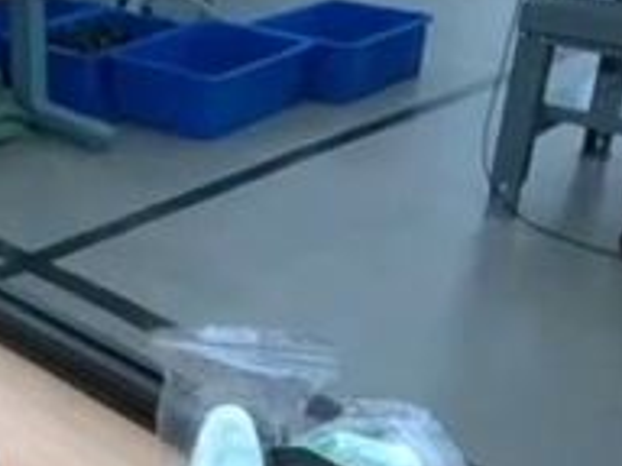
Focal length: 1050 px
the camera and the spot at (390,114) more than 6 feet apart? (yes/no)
yes
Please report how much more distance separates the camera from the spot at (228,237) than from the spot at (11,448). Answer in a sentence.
It's 7.2 feet farther away.
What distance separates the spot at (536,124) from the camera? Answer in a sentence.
I'd say 9.3 feet.
